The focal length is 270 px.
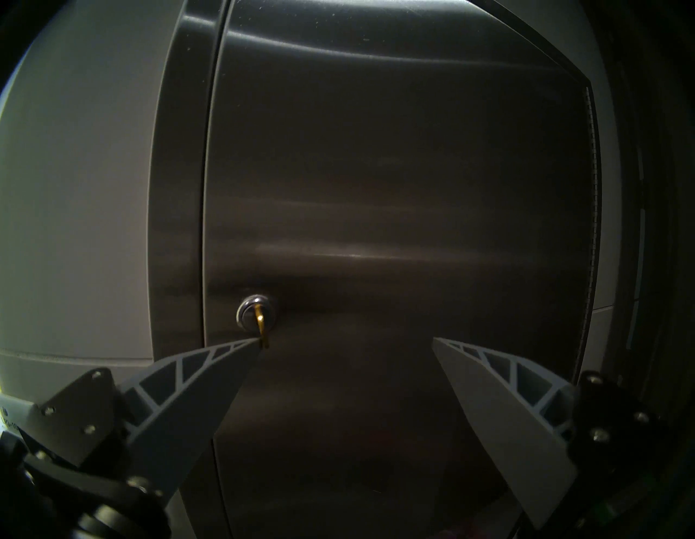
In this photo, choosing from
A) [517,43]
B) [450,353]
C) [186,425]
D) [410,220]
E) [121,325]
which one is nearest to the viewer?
[186,425]

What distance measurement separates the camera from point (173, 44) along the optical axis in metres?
0.105

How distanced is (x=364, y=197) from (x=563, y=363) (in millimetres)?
301

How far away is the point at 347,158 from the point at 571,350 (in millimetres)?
328

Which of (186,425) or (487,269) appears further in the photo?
(487,269)

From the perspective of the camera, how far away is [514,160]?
19.6 cm

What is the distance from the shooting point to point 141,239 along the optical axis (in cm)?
11.7

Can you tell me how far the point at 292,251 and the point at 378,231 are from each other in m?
0.053

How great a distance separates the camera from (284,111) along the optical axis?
0.428ft

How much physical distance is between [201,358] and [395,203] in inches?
5.13

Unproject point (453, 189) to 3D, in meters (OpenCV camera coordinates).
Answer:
(0.073, -0.055, 0.175)

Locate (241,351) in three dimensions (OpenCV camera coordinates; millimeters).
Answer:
(-38, 29, 93)

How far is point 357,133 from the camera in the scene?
146 millimetres

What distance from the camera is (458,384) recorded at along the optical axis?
89mm

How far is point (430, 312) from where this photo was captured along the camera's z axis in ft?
0.588

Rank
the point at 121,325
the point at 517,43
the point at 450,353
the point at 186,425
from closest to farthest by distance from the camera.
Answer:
the point at 186,425, the point at 450,353, the point at 121,325, the point at 517,43

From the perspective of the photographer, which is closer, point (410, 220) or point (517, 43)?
point (410, 220)

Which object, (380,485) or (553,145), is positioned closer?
(380,485)

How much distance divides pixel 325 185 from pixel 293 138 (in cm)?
2.9

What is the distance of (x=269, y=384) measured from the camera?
14.4cm

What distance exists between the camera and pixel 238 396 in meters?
0.138

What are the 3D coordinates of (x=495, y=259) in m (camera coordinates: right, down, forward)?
(0.116, -0.009, 0.198)
